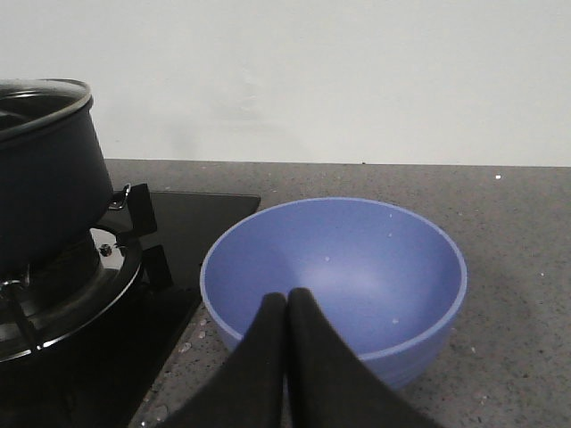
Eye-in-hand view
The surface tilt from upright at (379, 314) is 68°.
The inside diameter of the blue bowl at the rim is 14.0 centimeters.
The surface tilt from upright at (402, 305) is 33°.
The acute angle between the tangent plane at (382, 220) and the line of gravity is 17°.
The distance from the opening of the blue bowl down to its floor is 6.8 centimeters.
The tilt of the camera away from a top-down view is 60°.
